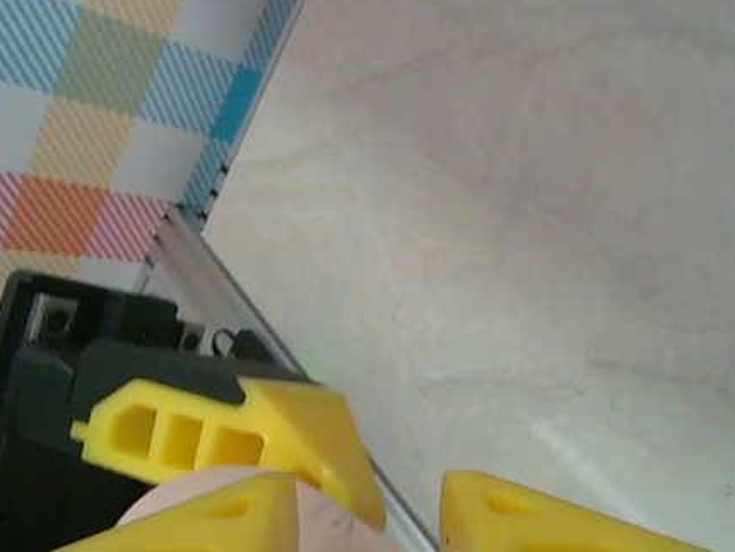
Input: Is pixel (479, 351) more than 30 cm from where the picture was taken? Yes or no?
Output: Yes.
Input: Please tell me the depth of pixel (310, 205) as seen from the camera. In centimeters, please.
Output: The camera is 59.1 cm from pixel (310, 205).
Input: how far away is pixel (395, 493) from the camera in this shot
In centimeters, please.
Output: Close to 49.5 cm.
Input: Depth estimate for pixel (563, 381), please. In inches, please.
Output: 16.2 in, roughly.
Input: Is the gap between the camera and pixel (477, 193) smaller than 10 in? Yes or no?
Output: No.
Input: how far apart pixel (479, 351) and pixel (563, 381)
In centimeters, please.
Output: It comes to 6.3 cm.
